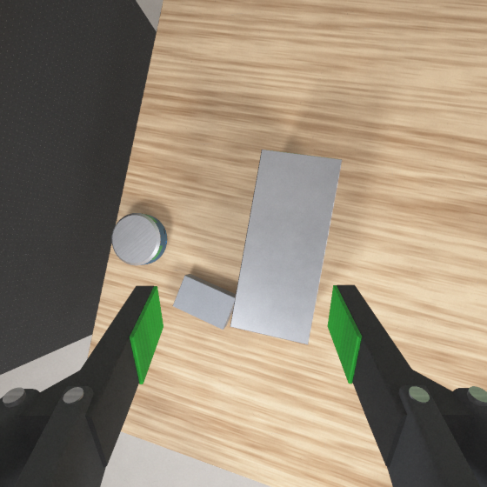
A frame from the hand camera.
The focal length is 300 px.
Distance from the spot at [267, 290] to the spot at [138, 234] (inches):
10
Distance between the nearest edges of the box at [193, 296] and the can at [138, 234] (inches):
2
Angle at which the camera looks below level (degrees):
80
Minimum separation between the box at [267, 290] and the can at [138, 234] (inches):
6
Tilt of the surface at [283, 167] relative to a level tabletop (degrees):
0
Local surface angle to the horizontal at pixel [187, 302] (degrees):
0
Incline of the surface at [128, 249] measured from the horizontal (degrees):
0
